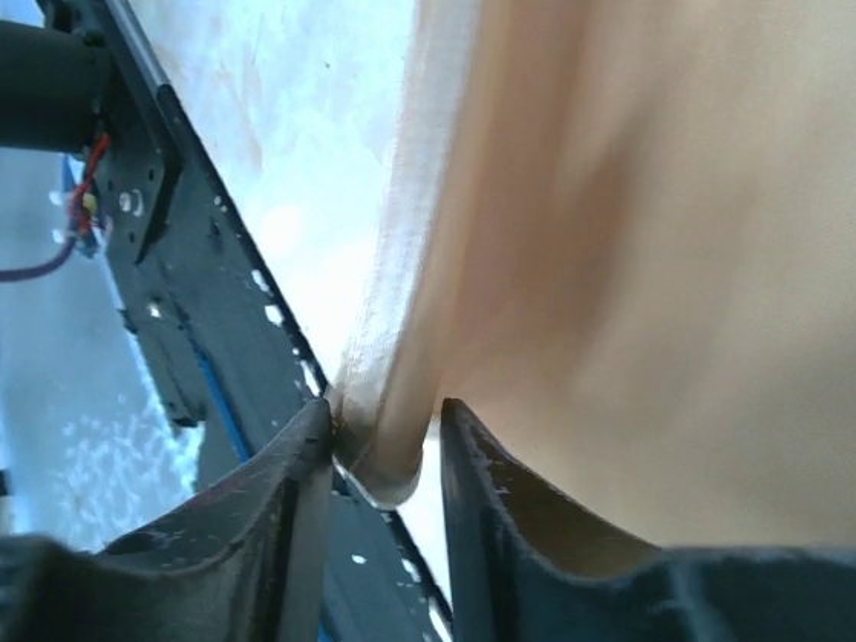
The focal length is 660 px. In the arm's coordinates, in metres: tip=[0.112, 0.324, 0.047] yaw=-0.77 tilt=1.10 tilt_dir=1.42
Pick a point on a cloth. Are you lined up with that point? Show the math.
Cloth: pixel (712, 273)
Spot straight below the gripper: (387, 414)
Offset right in the image ≈ 0.055 m
Offset up in the image ≈ 0.032 m
Image right, in the arm's axes = (cos(yaw), sin(yaw)) = (cos(-0.77), sin(-0.77)) = (0.718, -0.696)
Image up, in the arm's axes = (-sin(yaw), cos(yaw)) = (0.696, 0.718)
Move = offset right * image right + offset up * image up = 0.055 * (0.718, -0.696) + 0.032 * (0.696, 0.718) = (0.062, -0.015) m
New position = tip + move = (0.112, 0.324) + (0.062, -0.015) = (0.174, 0.309) m
Length of the move = sqrt(0.062^2 + (-0.015)^2) = 0.064 m
Lined up (within 0.02 m)? 0.064 >= 0.02, so no
